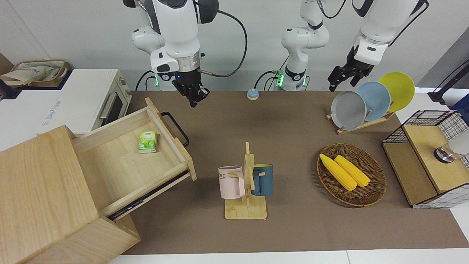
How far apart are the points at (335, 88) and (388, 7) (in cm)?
27.5
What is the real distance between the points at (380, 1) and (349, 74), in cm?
21.9
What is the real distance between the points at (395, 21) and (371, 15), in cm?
5.9
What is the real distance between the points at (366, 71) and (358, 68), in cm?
10.2
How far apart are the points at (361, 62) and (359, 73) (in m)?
0.070
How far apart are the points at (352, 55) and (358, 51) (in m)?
0.069
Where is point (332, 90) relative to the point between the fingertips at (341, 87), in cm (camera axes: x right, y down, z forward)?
-4.1, 1.5, -2.5
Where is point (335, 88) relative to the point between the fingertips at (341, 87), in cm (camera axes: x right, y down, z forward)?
-3.8, 1.0, -3.6
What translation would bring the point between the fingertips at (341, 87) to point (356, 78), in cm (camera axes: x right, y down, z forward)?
4.4, -2.7, -1.8
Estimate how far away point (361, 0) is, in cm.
60.2
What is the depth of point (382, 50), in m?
0.605
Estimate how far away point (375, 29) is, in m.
0.586
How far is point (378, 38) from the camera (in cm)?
59.3
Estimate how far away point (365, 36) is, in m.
0.609
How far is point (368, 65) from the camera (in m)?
0.677
